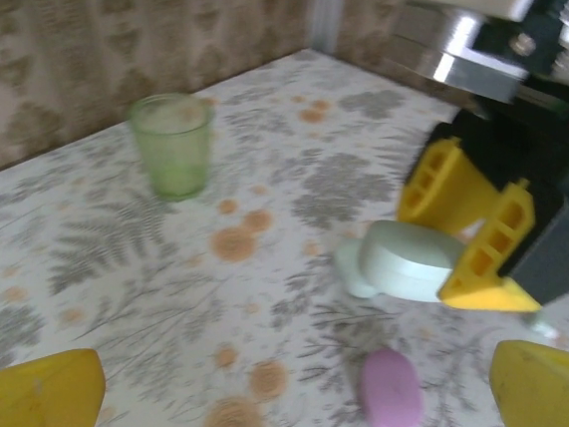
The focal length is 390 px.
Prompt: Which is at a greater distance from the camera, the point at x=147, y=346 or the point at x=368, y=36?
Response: the point at x=368, y=36

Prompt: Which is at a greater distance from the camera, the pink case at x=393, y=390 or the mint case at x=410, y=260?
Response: the pink case

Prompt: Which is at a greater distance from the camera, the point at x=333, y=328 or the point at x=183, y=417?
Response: the point at x=333, y=328

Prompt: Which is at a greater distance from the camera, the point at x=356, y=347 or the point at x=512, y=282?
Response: the point at x=356, y=347

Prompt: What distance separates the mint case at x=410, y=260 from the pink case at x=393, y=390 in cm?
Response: approximately 14 cm

